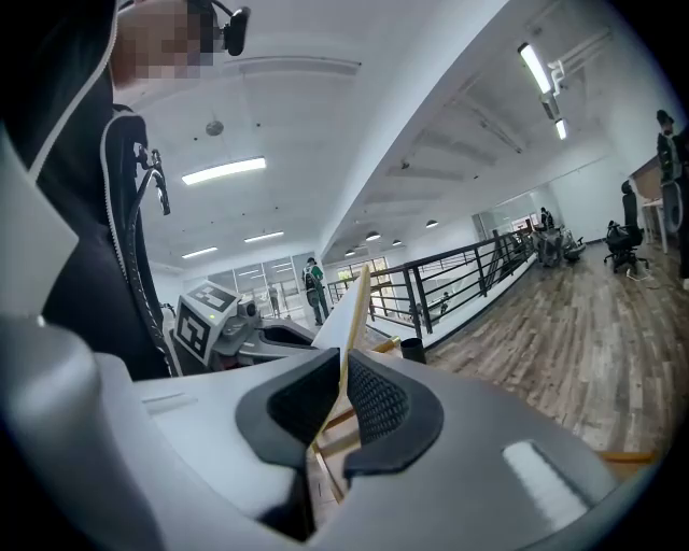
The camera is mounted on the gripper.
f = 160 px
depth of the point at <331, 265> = 6.24 m
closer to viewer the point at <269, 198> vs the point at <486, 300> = The point at <486, 300>
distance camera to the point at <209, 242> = 4.61 m
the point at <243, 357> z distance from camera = 0.16 m
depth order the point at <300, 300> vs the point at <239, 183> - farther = The point at <300, 300>
